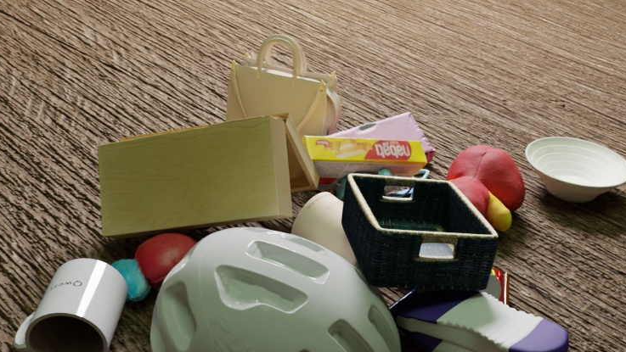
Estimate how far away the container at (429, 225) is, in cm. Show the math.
Edge pixels: (344, 232), (497, 233)
Real size ≈ 18.2 cm
Size in pixels = sqrt((497 - 344)^2 + (233 - 232)^2) = 153 px
Focal length ≈ 780 px
Depth = focal length * real size / size in pixels = 780 * 18.2 / 153 = 92.8 cm
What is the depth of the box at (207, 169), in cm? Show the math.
Edge pixels: (99, 188), (312, 162)
Real size ≈ 28.1 cm
Size in pixels = sqrt((312 - 99)^2 + (188 - 162)^2) = 215 px
Depth = focal length * real size / size in pixels = 780 * 28.1 / 215 = 101.9 cm
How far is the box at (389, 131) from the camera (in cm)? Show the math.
Edge pixels: (329, 183), (434, 155)
Real size ≈ 17.8 cm
Size in pixels = sqrt((434 - 329)^2 + (183 - 155)^2) = 109 px
Depth = focal length * real size / size in pixels = 780 * 17.8 / 109 = 127.4 cm
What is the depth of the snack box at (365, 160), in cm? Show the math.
Edge pixels: (312, 160), (427, 160)
Real size ≈ 16.9 cm
Size in pixels = 427 - 312 = 115 px
Depth = focal length * real size / size in pixels = 780 * 16.9 / 115 = 114.6 cm
